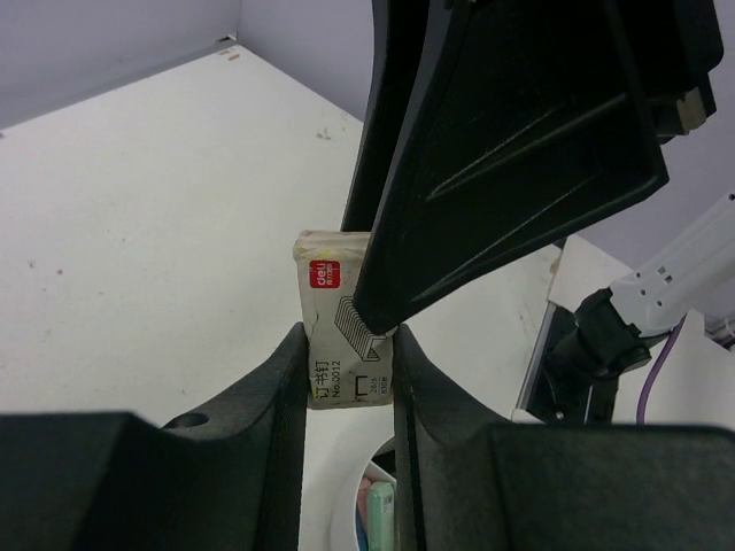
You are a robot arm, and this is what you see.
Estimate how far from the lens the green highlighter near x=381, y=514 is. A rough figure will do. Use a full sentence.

Measured from the camera, the green highlighter near x=381, y=514 is 328 mm away.

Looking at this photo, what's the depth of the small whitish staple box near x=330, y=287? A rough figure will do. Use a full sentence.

In camera coordinates, the small whitish staple box near x=330, y=287 has a depth of 124 mm.

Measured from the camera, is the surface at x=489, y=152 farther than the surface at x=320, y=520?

no

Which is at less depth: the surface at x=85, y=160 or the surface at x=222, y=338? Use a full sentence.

The surface at x=85, y=160 and the surface at x=222, y=338 differ in depth, and the closer of them is the surface at x=222, y=338.

